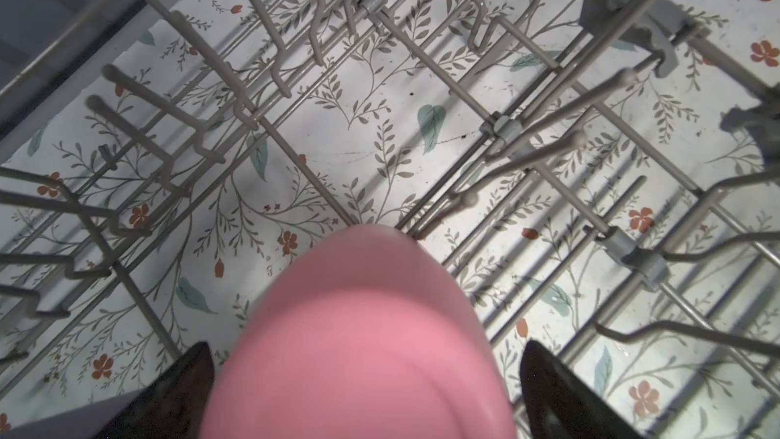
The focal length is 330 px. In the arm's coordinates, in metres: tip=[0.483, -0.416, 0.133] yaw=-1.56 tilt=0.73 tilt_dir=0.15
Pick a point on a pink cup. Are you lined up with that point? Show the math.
Pink cup: at (360, 379)
Where the gripper would land if lowered straight down: (363, 363)
Offset right in the picture: about 0.004 m
Offset up in the picture: about 0.006 m (measured in the arm's xy plane; from this camera angle, the point appears below the landing spot)
Picture right, in the arm's axes = (cos(yaw), sin(yaw)) = (cos(-1.56), sin(-1.56)) = (0.011, -1.000)
Picture up, in the arm's axes = (-sin(yaw), cos(yaw)) = (1.000, 0.011)
Move = offset right * picture right + offset up * picture up = 0.004 * (0.011, -1.000) + 0.006 * (1.000, 0.011) = (0.006, -0.004) m
Goal = tip + move = (0.483, -0.416) + (0.006, -0.004) = (0.489, -0.420) m
Length of the move = sqrt(0.006^2 + (-0.004)^2) = 0.007 m
Lined up (within 0.02 m)? 0.007 < 0.02, so yes
